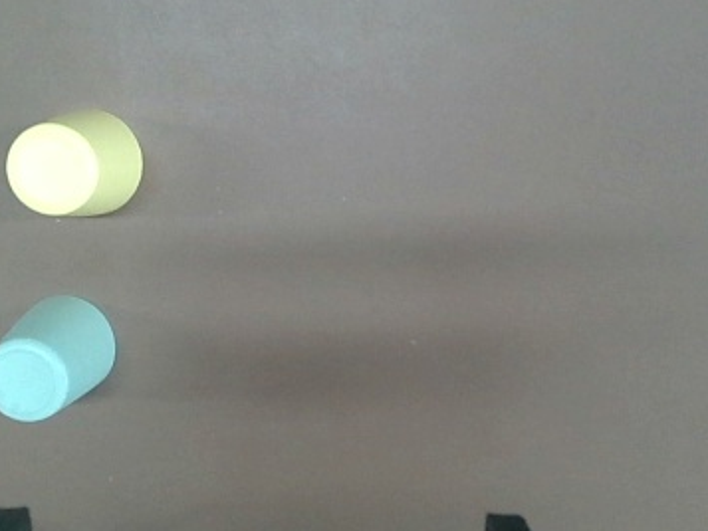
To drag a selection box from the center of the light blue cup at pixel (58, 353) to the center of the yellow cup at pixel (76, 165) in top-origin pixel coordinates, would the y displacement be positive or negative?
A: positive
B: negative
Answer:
B
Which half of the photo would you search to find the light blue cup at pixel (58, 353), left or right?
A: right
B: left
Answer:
B
